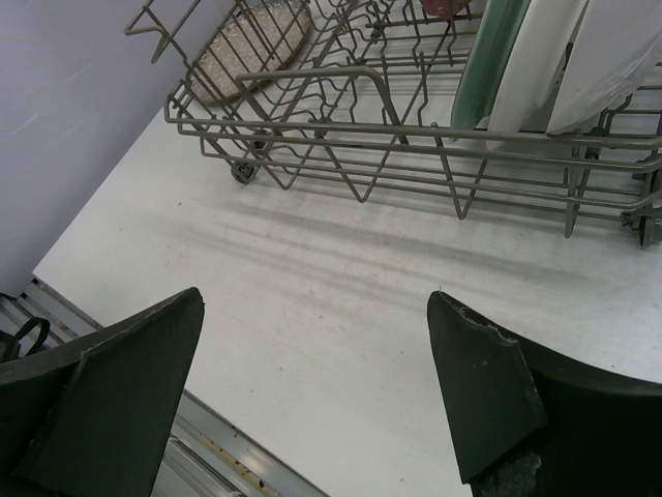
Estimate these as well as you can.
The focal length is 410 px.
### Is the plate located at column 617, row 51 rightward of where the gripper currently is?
Yes.

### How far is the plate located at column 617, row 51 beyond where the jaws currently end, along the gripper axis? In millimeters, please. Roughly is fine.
115 millimeters.

